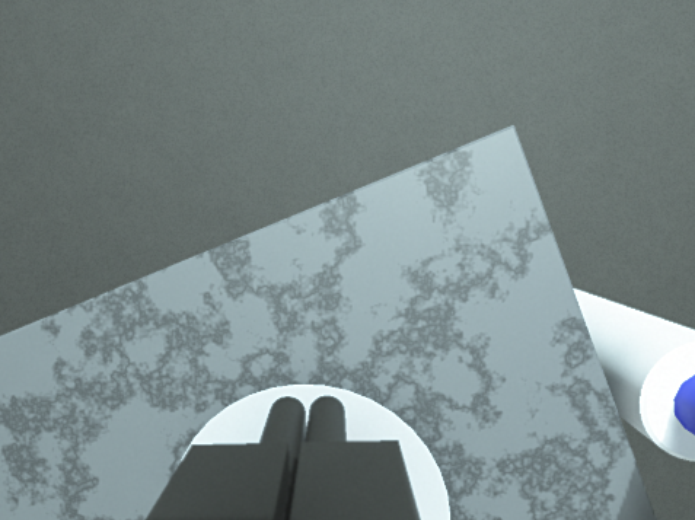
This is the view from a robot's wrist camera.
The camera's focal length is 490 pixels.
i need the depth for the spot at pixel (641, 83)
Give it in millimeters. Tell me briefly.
In camera coordinates, the spot at pixel (641, 83) has a depth of 1127 millimeters.
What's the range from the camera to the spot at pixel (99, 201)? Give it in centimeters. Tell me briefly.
The z-distance from the camera to the spot at pixel (99, 201) is 117.6 centimeters.
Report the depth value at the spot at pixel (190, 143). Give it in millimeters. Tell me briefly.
The distance from the camera to the spot at pixel (190, 143) is 1158 millimeters.
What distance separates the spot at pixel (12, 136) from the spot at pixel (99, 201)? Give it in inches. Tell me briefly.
Straight-line distance, the spot at pixel (12, 136) to the spot at pixel (99, 201): 10.3 inches.
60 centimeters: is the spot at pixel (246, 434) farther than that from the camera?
no
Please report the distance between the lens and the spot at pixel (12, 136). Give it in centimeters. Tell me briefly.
From the lens, the spot at pixel (12, 136) is about 116.5 centimeters away.
